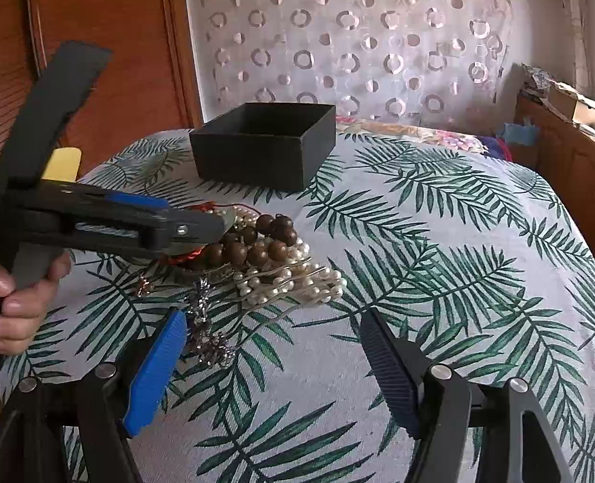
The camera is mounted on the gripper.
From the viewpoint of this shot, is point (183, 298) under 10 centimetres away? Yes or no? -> No
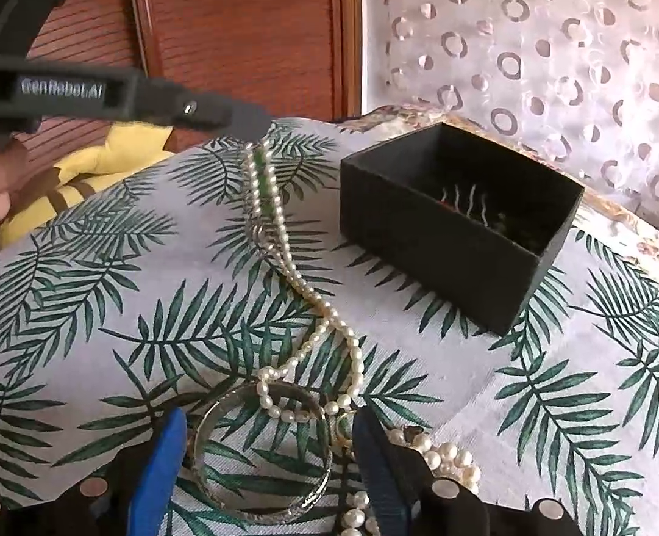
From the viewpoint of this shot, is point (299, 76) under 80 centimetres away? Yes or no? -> No
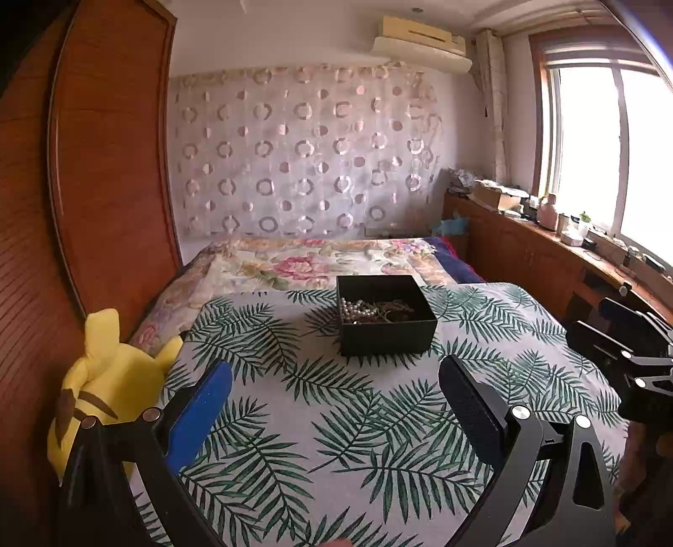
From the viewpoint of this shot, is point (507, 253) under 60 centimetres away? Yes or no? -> No
